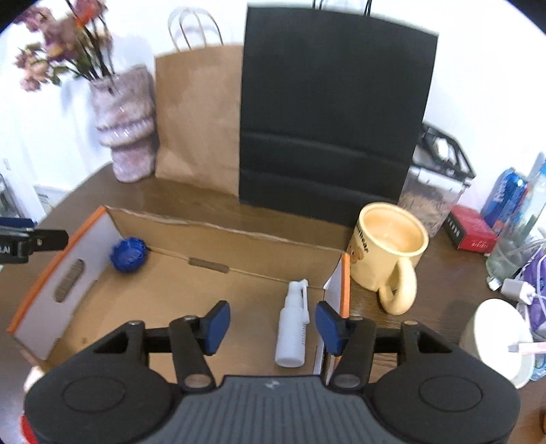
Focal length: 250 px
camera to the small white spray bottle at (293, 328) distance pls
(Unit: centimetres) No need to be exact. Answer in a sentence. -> In this image, the depth of the small white spray bottle at (293, 328) is roughly 23 cm.
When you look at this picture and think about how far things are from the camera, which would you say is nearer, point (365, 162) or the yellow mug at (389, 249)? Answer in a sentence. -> Checking point (365, 162) against the yellow mug at (389, 249), the one with less depth is the yellow mug at (389, 249).
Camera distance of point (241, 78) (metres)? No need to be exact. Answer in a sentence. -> In this image, the depth of point (241, 78) is roughly 0.29 m.
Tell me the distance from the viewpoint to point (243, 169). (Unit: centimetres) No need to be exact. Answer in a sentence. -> Point (243, 169) lies at roughly 39 cm from the camera.
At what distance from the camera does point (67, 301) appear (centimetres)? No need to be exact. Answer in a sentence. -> Along the camera's viewing axis, point (67, 301) is 24 cm out.
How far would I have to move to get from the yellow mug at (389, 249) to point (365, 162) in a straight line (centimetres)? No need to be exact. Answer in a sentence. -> As the crow flies, the yellow mug at (389, 249) to point (365, 162) is 14 cm.
